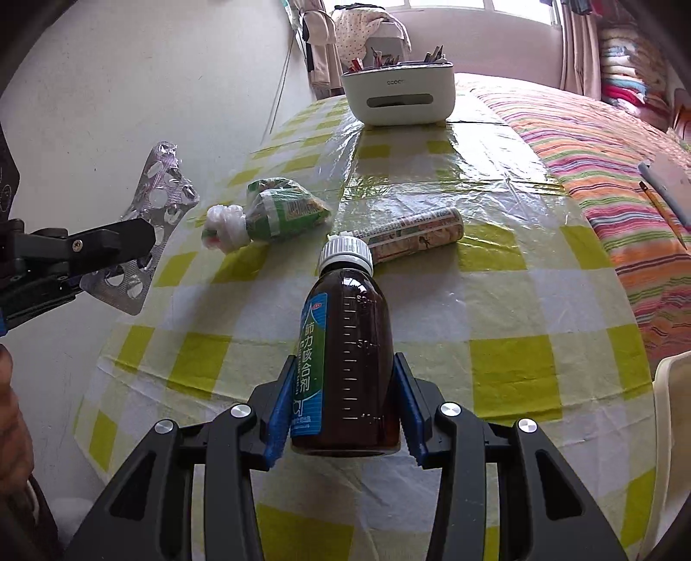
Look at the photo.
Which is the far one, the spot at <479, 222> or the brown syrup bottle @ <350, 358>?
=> The spot at <479, 222>.
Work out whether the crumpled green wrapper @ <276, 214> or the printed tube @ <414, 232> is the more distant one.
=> The crumpled green wrapper.
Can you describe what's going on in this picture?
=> A dark gripper with blue pads has its jaws on either side of a brown bottle above a table with a yellow and white checked cover. A crumpled green and white packet, a printed tube and a white container holding pens are also on the table, while another gripper at the left holds an empty-looking silver blister pack. A bed with a striped cover and a stack of folded fabrics are to the right.
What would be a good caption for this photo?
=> A gripper reaches around a brown medicine-style bottle at a checked table beside a striped bed.
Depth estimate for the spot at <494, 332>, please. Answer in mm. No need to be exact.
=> 147 mm.
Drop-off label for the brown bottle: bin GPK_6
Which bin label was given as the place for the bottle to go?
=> The bottle should go to bin GPK_6.
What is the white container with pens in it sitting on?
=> The checked tablecloth
